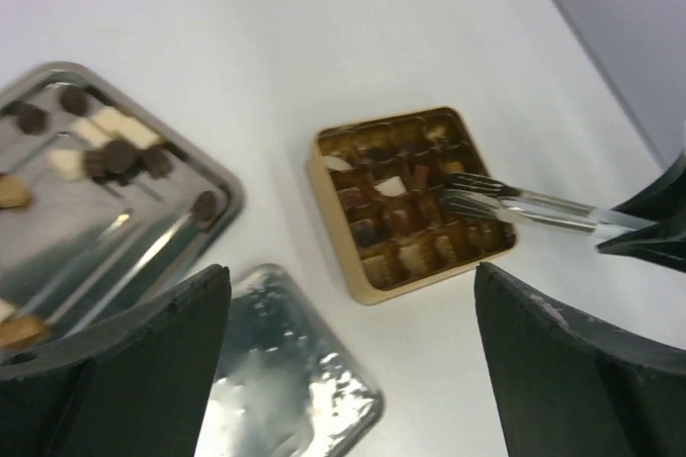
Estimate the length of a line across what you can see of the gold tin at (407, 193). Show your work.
Real span ≈ 18.3 cm
Endpoints: (381, 119), (438, 280)
Span in pixels = √((438 - 381)² + (280 - 119)²) = 171 px
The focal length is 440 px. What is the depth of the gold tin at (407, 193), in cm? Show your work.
Depth = focal length · real span / span in pixels = 440 · 18.3 / 171 = 47.1 cm
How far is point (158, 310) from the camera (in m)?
0.099
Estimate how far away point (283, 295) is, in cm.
43.0
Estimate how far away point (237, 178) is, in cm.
45.5
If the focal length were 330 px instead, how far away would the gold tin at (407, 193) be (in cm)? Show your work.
Depth = focal length · real span / span in pixels = 330 · 18.3 / 171 = 35.3 cm
